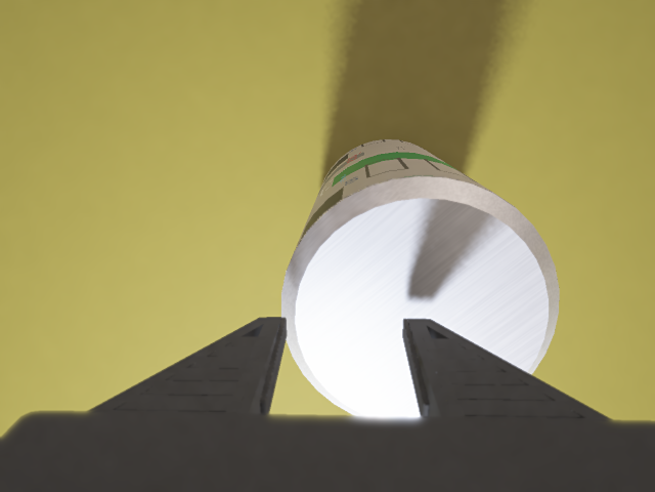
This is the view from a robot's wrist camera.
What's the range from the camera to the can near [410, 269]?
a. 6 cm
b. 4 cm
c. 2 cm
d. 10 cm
d
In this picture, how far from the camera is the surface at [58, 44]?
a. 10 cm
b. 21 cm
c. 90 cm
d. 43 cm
b
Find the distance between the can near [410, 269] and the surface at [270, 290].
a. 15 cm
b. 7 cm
a
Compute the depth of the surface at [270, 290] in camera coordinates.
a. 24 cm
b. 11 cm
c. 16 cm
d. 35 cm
a
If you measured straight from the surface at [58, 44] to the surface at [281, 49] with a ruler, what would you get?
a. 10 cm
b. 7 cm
a
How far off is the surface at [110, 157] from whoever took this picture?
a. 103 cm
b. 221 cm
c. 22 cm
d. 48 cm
c
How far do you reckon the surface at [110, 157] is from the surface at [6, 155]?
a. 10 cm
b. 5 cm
b
